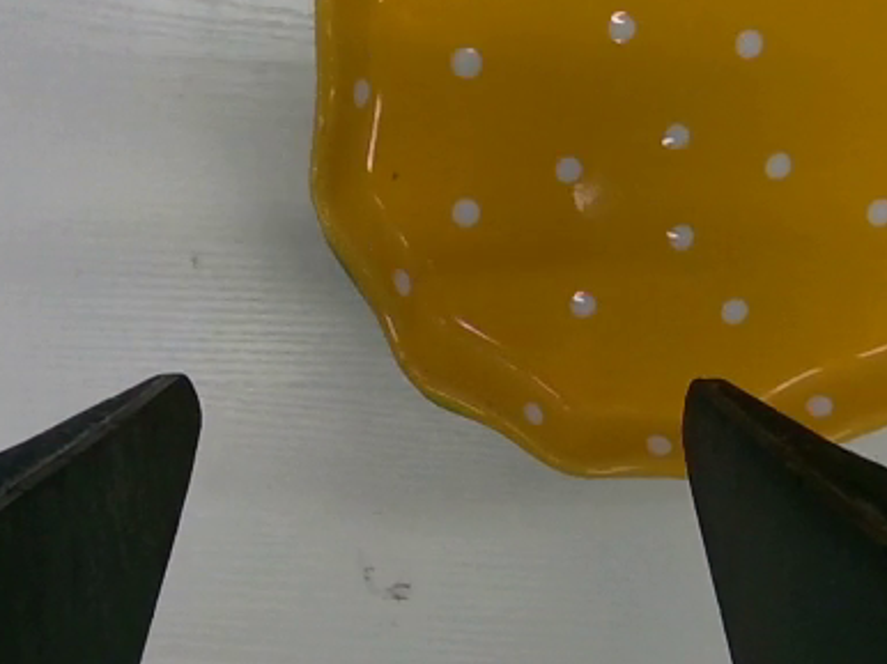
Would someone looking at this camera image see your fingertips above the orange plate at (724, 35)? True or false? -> false
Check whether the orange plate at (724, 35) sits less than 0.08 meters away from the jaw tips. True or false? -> false
